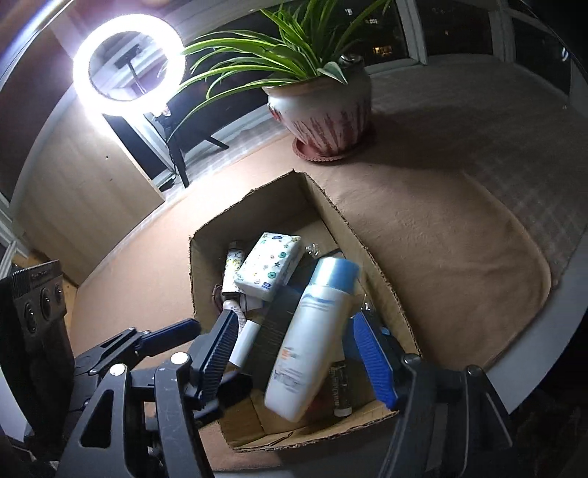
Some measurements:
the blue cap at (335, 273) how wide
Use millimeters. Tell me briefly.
Just about 38mm.
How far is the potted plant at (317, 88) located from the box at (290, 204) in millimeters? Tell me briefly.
Around 159mm.
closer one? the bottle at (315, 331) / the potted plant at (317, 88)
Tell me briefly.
The bottle, by the look of it.
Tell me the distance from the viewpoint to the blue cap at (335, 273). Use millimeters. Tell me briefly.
About 192mm.
